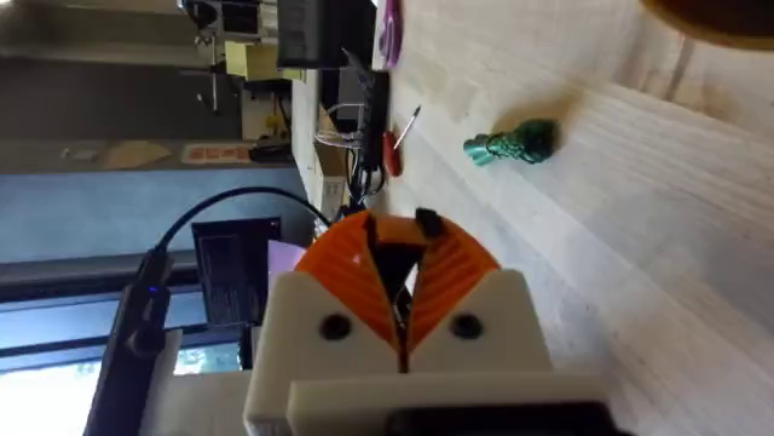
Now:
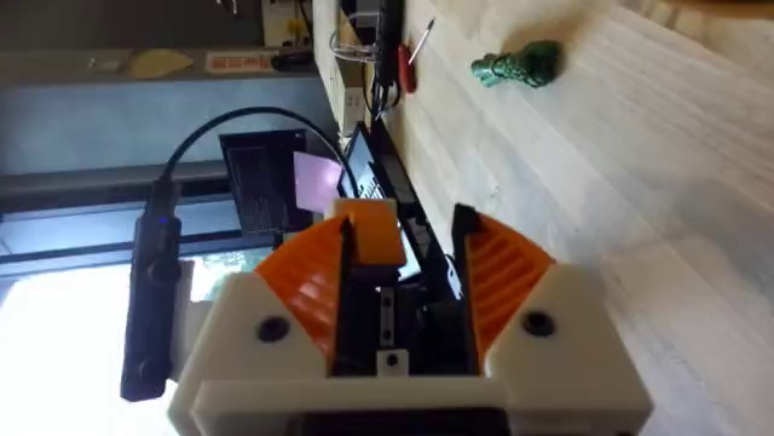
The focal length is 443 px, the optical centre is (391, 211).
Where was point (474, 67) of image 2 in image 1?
[467, 146]
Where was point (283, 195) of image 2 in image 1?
[254, 286]
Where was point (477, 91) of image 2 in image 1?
[467, 171]
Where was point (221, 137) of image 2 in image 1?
[194, 225]
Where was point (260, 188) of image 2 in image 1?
[231, 278]
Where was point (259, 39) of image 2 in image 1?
[237, 133]
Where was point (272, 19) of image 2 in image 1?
[251, 115]
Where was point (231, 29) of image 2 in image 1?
[210, 124]
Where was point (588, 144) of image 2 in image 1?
[592, 217]
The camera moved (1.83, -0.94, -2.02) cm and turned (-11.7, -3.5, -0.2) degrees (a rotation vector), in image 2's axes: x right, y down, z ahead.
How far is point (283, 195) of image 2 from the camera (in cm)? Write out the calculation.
In image 1: (254, 286)
Lens distortion: small
Corrected for the turn = (254, 286) rotated by (11.7, 3.5, 0.2) degrees = (285, 194)
Shift in x = 285 - 283 = 2 px, too small to triangulate
Depth by eye: about 238.4 cm
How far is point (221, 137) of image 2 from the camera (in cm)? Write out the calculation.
In image 1: (194, 225)
Lens distortion: small
Corrected for the turn = (194, 225) rotated by (11.7, 3.5, 0.2) degrees = (223, 134)
Shift in y = 134 - 137 = -3 px, too small to triangulate
Depth by eye: about 203.8 cm
